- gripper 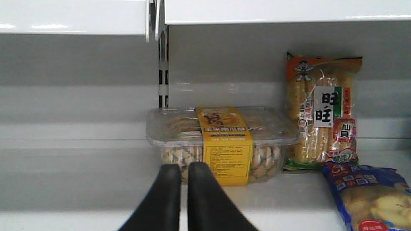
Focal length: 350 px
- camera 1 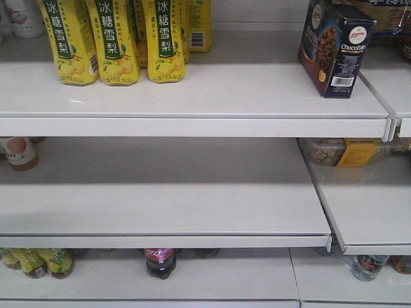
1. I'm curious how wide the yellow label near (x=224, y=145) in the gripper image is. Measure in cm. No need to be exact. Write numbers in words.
seven centimetres
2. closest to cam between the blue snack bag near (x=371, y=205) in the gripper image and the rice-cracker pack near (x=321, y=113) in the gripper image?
the blue snack bag
